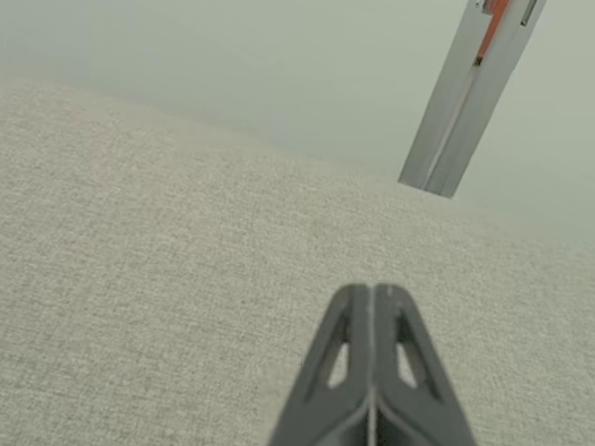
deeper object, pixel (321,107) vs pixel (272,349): pixel (321,107)
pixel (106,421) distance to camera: 237 millimetres
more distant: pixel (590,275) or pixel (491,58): pixel (491,58)
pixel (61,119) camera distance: 435 millimetres
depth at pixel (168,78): 794 millimetres
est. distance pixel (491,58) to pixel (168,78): 382 millimetres
